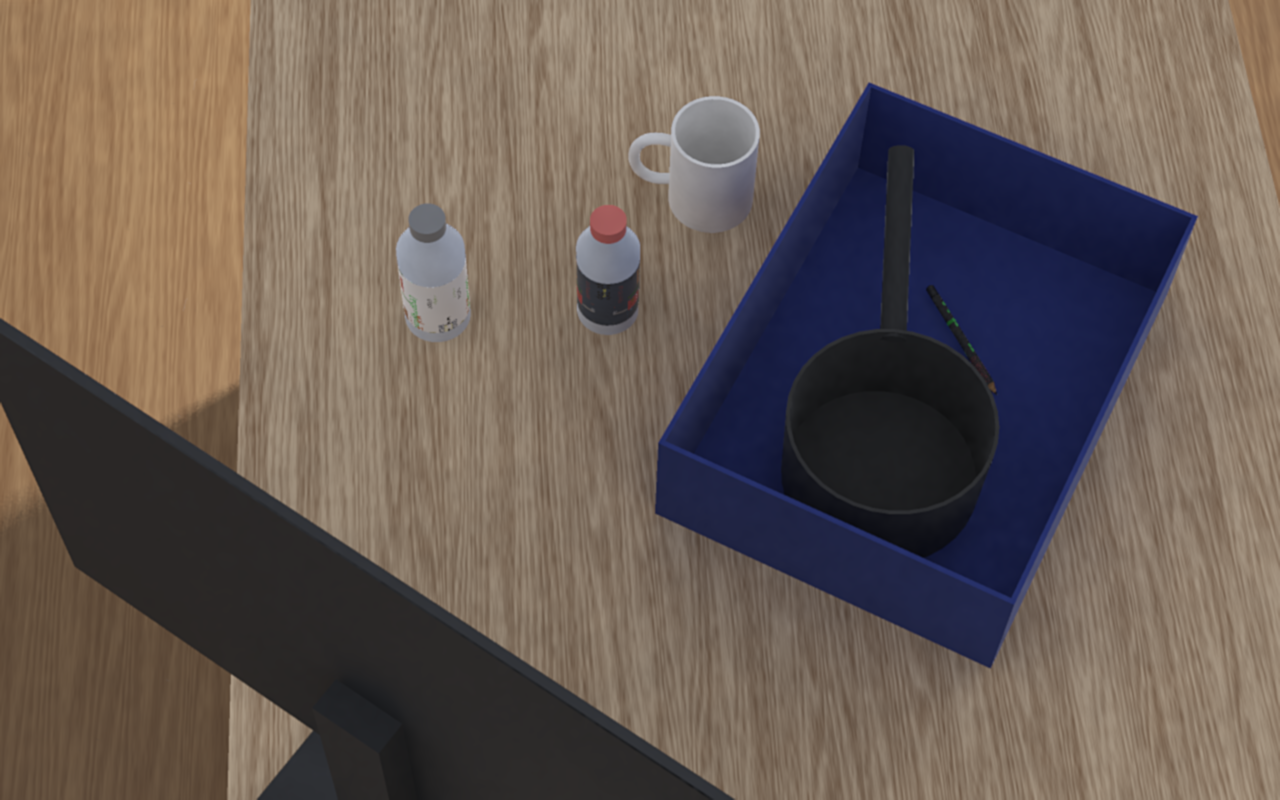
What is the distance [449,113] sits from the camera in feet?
6.848

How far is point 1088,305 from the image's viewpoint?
78.34 inches

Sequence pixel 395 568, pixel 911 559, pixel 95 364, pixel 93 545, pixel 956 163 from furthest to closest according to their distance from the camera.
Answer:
pixel 95 364
pixel 956 163
pixel 395 568
pixel 911 559
pixel 93 545

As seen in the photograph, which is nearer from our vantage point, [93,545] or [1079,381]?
[93,545]

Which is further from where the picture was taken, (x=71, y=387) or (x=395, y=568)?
(x=395, y=568)

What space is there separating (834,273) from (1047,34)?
1.132 feet

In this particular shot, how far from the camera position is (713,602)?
1845mm

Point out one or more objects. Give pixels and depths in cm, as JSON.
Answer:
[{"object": "mug", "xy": [713, 143], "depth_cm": 203.2}, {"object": "pot", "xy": [891, 414], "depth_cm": 192.7}]

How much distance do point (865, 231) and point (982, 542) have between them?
317 millimetres

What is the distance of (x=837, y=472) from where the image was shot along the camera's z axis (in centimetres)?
189.8

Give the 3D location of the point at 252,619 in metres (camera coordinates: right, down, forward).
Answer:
(-0.259, 0.146, 1.524)

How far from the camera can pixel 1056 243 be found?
79.15 inches

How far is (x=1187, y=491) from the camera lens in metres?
1.903

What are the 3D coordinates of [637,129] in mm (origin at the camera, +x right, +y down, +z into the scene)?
(-2, -246, 2082)

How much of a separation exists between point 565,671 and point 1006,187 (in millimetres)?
574

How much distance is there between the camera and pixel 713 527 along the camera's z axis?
185.3 cm

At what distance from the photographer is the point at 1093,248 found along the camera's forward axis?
199.1 cm

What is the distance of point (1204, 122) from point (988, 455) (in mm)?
462
